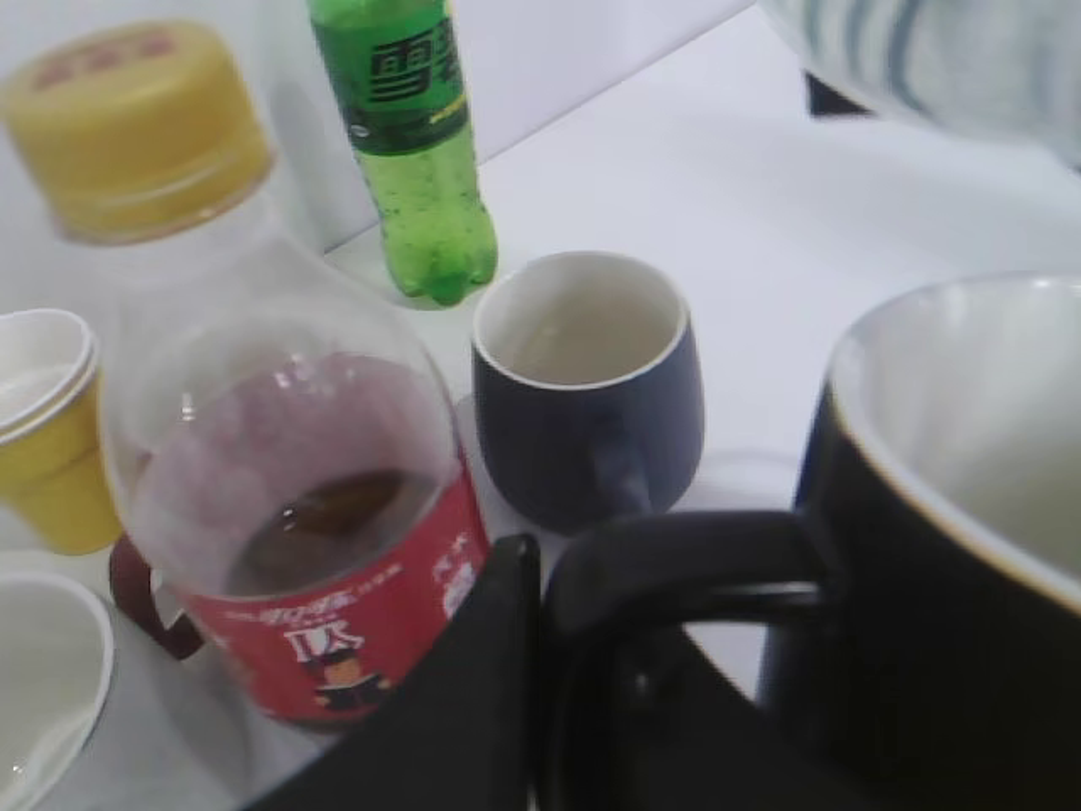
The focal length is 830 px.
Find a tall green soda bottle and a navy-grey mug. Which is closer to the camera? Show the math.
Tall green soda bottle: at (407, 152), depth: about 38.5 cm
Navy-grey mug: at (590, 397), depth: about 26.7 cm
Comparison: 26.7 < 38.5
Closer to the camera: navy-grey mug
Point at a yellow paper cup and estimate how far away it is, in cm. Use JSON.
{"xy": [43, 431], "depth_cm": 30.8}
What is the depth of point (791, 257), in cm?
43.4
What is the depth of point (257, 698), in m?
0.17
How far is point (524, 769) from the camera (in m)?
0.07
